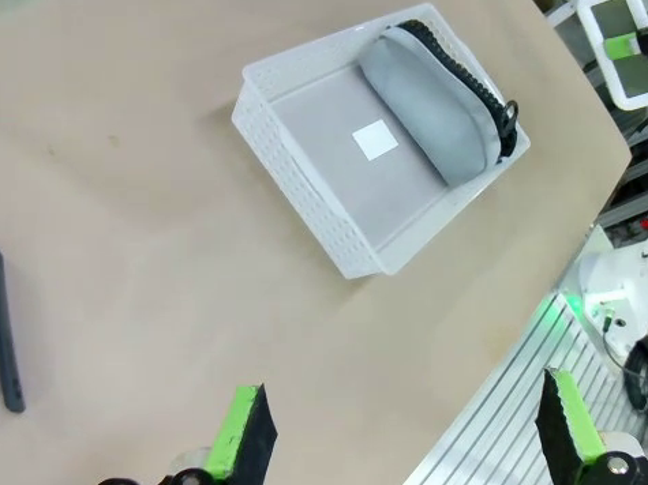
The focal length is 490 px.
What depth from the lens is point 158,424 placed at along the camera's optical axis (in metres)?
0.355

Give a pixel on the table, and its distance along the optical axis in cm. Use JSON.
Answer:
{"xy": [405, 432], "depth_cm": 44.8}

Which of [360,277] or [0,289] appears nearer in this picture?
[0,289]

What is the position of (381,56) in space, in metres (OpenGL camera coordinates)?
(0.060, 0.202, -0.510)

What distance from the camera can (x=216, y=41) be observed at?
0.477 m

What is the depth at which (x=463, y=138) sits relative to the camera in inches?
19.97

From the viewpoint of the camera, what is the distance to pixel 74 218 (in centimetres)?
36.9

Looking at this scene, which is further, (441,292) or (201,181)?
(441,292)

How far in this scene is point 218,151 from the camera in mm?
446

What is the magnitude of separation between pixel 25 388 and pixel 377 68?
462 millimetres

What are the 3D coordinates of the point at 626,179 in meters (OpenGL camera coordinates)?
(1.356, 0.289, -1.932)

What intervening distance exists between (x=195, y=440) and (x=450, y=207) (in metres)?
0.308

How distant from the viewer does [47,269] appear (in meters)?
0.349

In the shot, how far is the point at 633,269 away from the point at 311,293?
629 millimetres

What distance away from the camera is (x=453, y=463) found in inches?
24.46

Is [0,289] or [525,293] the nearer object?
[0,289]

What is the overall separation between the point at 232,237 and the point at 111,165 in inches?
4.87

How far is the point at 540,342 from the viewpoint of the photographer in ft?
2.495
